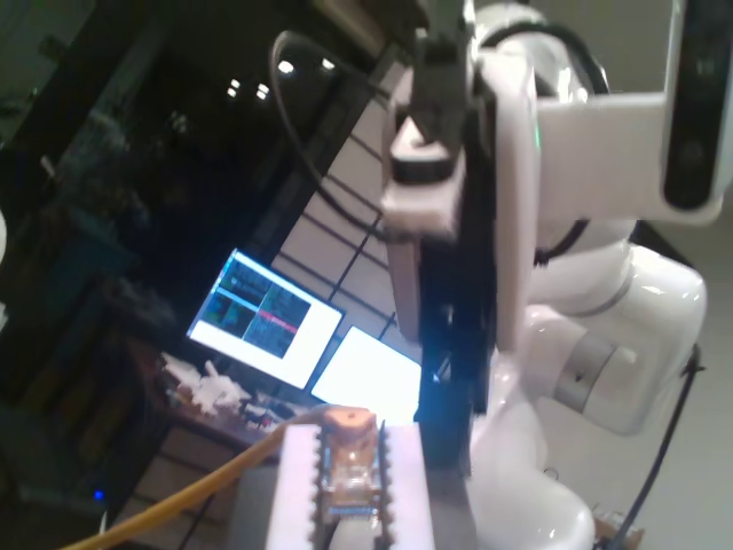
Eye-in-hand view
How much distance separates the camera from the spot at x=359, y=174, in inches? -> 105.5 inches.
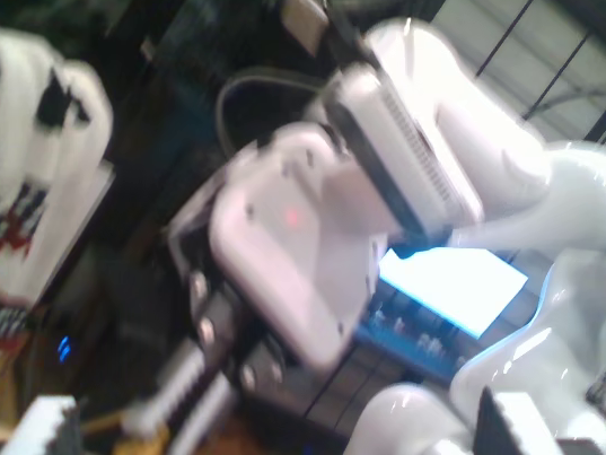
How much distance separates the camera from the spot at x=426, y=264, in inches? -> 99.5 inches.
